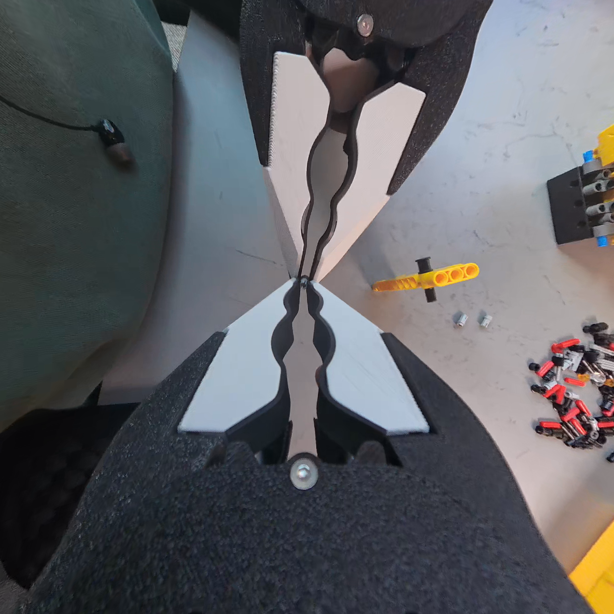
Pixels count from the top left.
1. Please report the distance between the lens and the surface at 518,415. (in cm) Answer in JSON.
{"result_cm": 22.5}
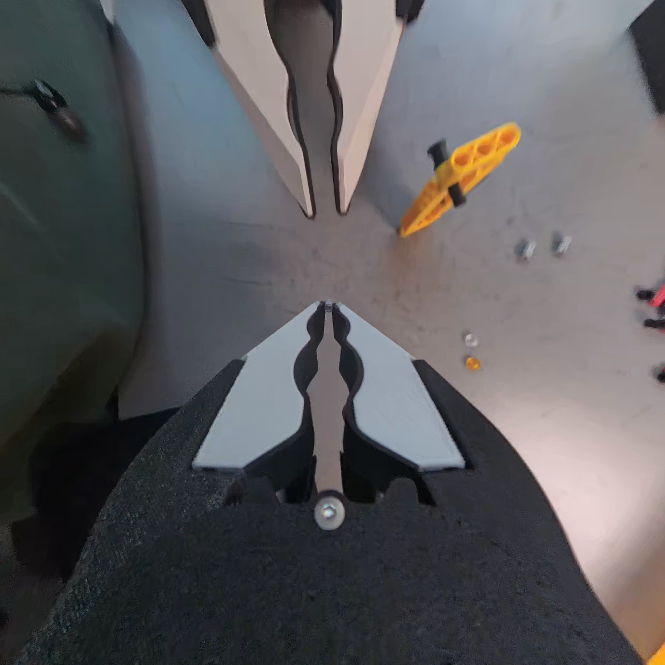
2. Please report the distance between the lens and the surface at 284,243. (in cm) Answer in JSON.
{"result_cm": 18.3}
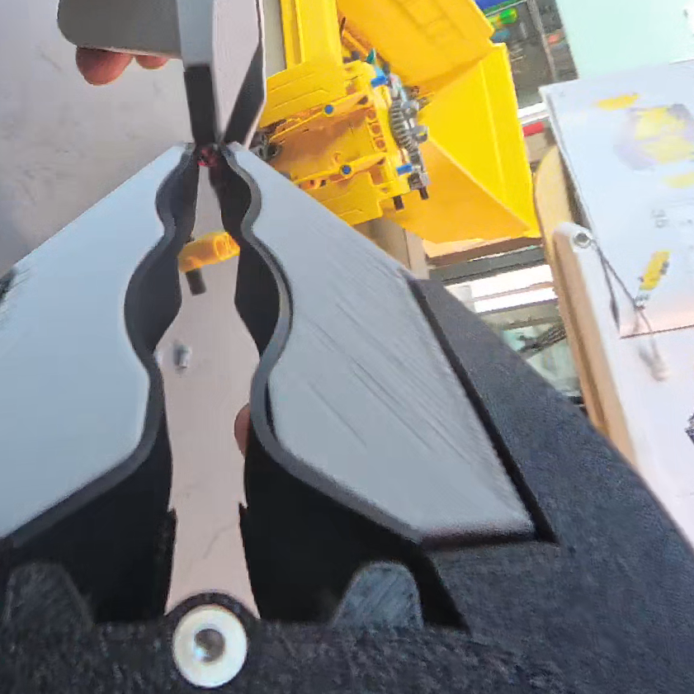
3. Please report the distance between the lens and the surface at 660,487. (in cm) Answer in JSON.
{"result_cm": 46.7}
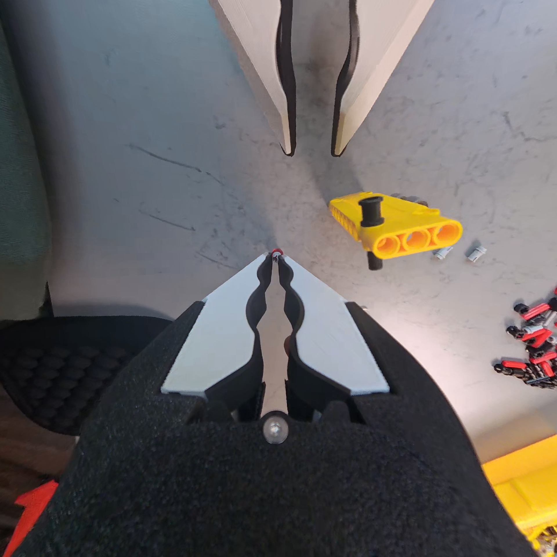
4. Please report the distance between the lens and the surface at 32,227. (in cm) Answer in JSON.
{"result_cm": 13.4}
